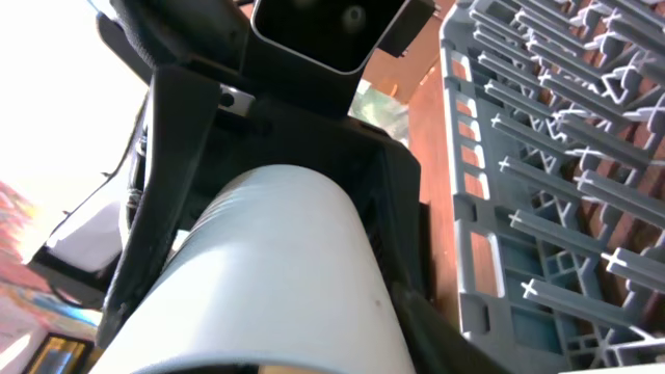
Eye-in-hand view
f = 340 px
Hey, which is nearer the camera, point <240, 288> or point <515, 306>?
Answer:
Point <240, 288> is closest.
Hey, which is nearer the camera, point <574, 87> or point <610, 349>?
Answer:
Point <610, 349> is closest.
Hey, which is nearer the camera, point <343, 111> or point <538, 329>?
Answer:
Point <343, 111> is closest.
Please report the distance between the lens and point <503, 18>. A rough figure will do.
Answer:
Roughly 0.45 meters.
